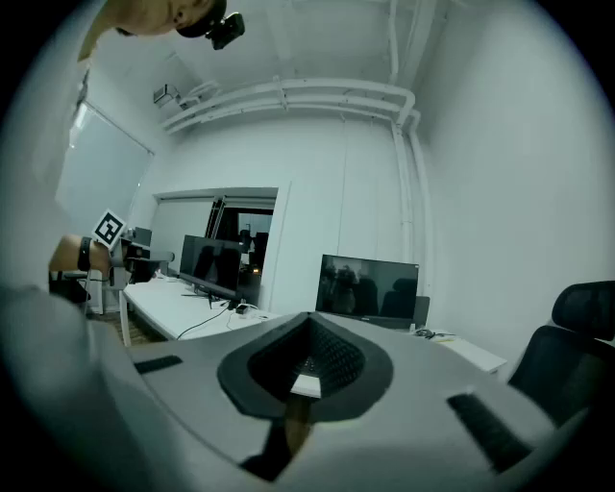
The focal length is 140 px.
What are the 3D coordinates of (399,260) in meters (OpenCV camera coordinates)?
(0.719, 0.151, 1.035)

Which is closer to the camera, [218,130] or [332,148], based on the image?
[332,148]

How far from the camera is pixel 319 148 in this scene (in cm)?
131.2

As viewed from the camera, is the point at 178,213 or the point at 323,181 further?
the point at 178,213

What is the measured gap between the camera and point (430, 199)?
1.01 m

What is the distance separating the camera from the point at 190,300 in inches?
32.59

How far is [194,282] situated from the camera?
3.062 feet

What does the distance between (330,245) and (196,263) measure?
106.0 cm

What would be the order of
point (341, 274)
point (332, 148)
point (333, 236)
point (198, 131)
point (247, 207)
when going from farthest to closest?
point (198, 131)
point (247, 207)
point (332, 148)
point (333, 236)
point (341, 274)

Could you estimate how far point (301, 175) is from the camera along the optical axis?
126.8 centimetres

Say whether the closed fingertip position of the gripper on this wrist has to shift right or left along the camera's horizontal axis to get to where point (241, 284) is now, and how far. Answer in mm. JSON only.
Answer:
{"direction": "left", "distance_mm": 507}

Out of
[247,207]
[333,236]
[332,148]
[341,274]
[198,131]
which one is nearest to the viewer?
[341,274]

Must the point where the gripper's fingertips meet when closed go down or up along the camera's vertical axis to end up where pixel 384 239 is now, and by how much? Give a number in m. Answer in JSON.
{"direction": "up", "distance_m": 0.071}

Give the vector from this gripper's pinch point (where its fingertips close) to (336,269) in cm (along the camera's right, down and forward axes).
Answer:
(17.9, 11.6, 75.8)

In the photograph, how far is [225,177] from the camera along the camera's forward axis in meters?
1.39

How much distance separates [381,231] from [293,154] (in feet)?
3.68

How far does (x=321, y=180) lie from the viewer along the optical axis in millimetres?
1236

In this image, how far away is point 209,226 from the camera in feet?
4.83

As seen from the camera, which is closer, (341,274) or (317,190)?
(341,274)

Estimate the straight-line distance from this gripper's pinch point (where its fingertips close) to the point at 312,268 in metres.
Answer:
1.01

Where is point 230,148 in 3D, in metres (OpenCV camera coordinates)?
(-0.974, -1.161, 1.483)

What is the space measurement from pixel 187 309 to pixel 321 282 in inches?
33.54

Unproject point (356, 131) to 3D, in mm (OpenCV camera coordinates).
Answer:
(519, -1216, 1318)

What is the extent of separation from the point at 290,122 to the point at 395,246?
1.78 metres

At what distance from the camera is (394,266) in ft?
2.65

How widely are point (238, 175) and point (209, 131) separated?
135.2 cm

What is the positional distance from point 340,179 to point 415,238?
0.82 meters
